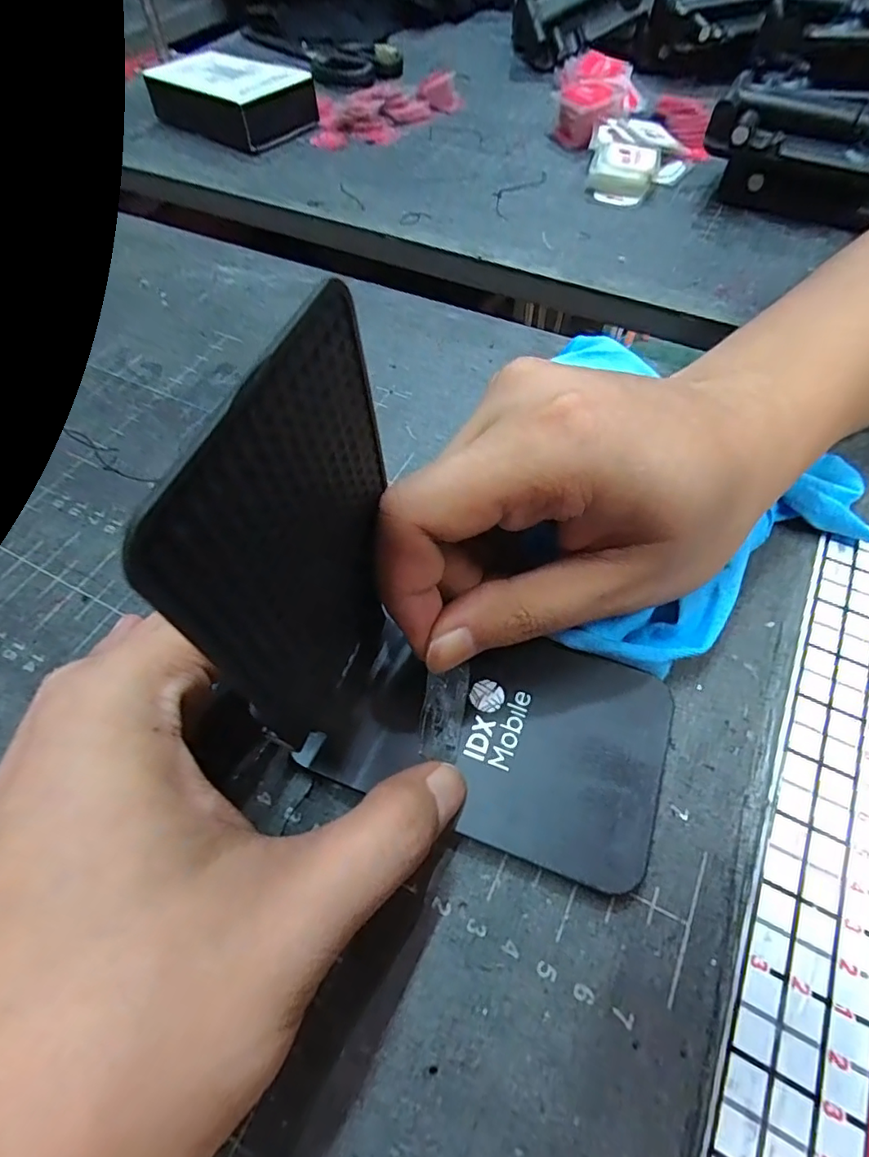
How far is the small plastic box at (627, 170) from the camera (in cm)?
35.8
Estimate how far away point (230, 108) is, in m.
0.40
